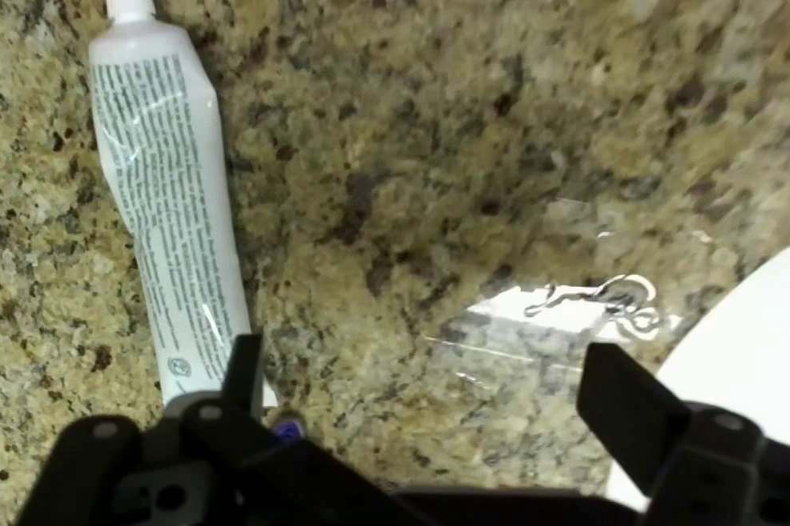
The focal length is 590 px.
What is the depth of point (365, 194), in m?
0.225
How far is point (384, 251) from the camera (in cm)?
22.9
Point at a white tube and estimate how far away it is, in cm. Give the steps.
Pixel: (175, 208)
Edge pixels: (116, 205), (227, 188)
Size in the image = √((227 − 116)² + (205 − 188)²) = 112 px
True size ≈ 4.4 cm
Depth = focal length × true size ÷ size in the image = 590 × 4.4 ÷ 112 = 23.2 cm
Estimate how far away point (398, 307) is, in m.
0.233
